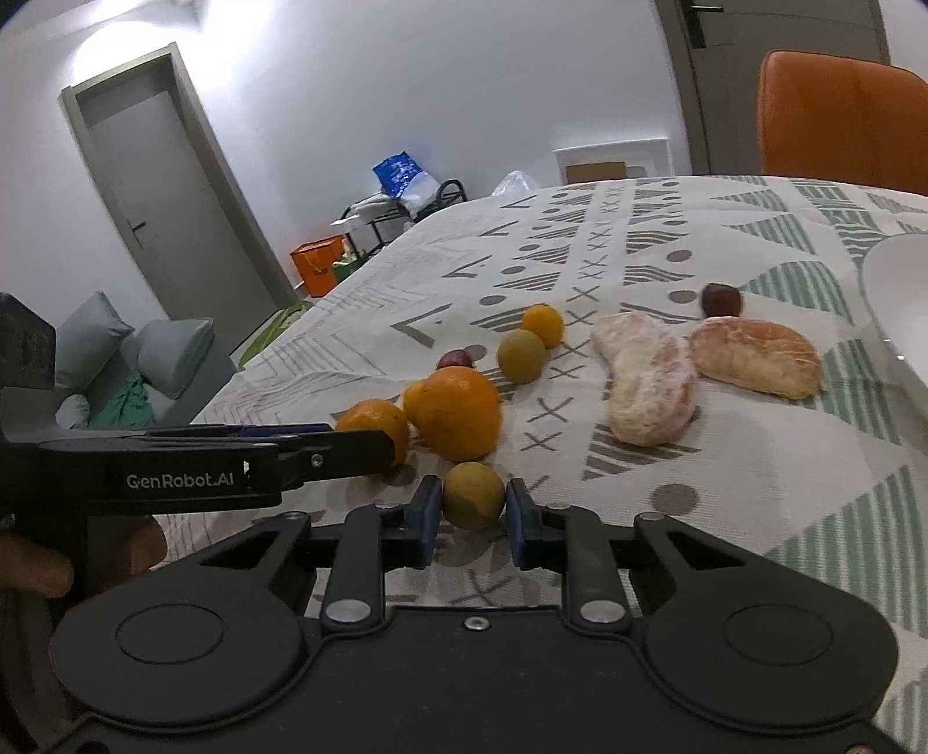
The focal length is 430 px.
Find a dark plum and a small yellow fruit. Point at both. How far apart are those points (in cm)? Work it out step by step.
Dark plum: at (721, 299), depth ≈ 20.6 cm
Small yellow fruit: at (473, 493), depth ≈ 12.9 cm
Gap in the image plane ≈ 15.5 cm
Depth gap = 20.6 - 12.9 = 7.7 cm
Total distance = √(gap in the image plane² + depth gap²) = √(15.5² + 7.7²) = 17.3 cm
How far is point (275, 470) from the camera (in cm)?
12.6
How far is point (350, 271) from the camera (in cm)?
220.3
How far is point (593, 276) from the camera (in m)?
0.283
